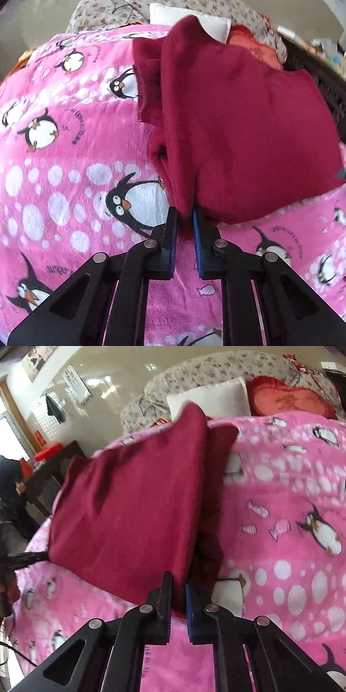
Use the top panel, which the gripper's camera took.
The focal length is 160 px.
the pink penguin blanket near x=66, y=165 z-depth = 4 inches
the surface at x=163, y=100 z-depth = 5 inches
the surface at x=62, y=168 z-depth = 4 inches
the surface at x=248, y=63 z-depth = 7 inches
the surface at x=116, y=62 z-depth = 7 inches
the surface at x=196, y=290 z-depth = 4 inches
